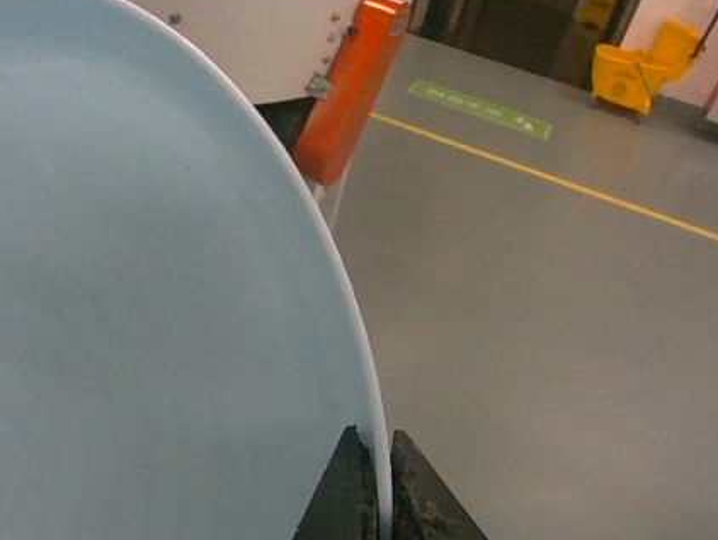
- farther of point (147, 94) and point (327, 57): point (327, 57)
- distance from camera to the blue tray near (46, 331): 12.7 centimetres
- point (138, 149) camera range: 12.3 centimetres
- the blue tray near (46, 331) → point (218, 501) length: 4.8 centimetres
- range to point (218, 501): 11.1 centimetres
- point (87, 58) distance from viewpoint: 12.6 centimetres
